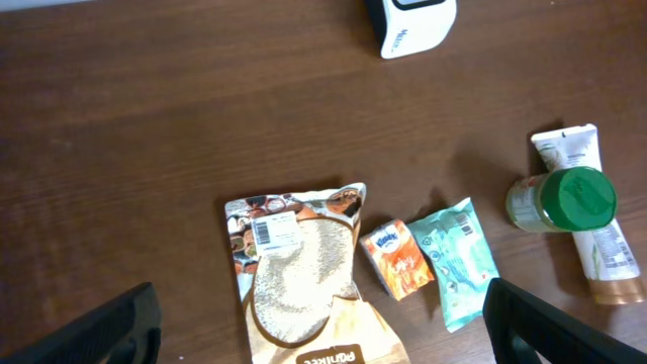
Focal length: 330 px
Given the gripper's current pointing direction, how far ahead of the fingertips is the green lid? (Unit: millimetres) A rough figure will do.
Approximately 219 mm
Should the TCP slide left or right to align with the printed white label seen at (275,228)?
Left
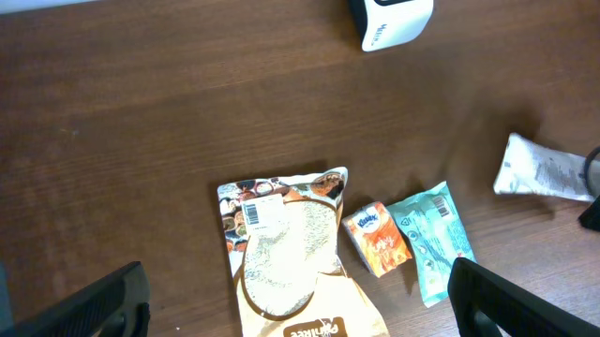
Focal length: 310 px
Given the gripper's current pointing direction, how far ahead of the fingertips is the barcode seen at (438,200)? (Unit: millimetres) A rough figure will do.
Approximately 238 mm
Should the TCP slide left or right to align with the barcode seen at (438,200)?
Right
